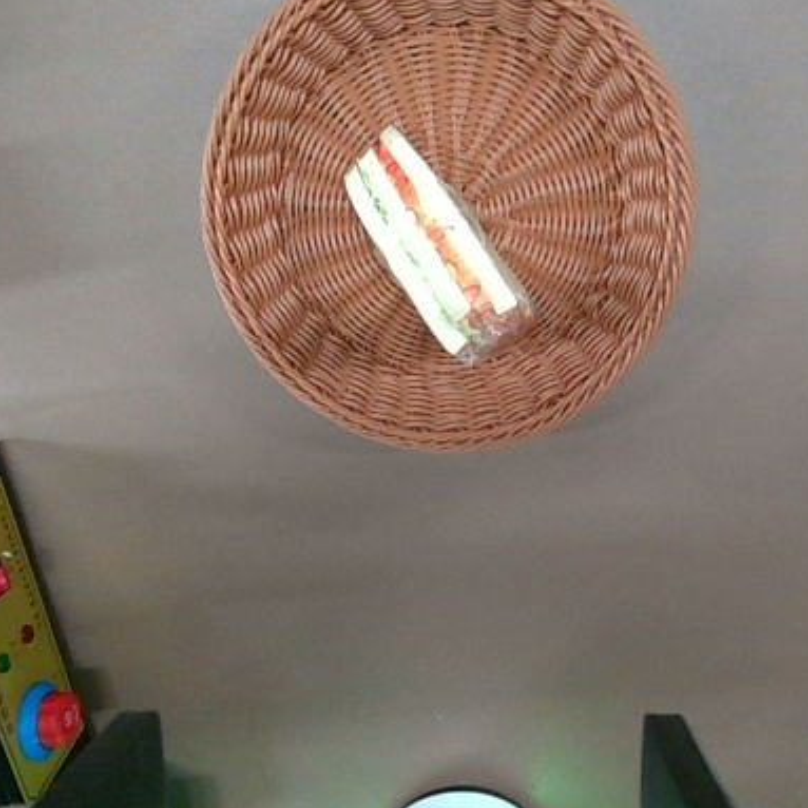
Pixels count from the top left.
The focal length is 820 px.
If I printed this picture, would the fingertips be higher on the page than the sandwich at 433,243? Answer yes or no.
No.
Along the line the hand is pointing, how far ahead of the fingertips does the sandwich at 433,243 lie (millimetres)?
Looking down the gripper's axis, the fingertips are behind the sandwich at 433,243 by 316 mm.
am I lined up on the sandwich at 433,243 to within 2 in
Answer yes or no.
no
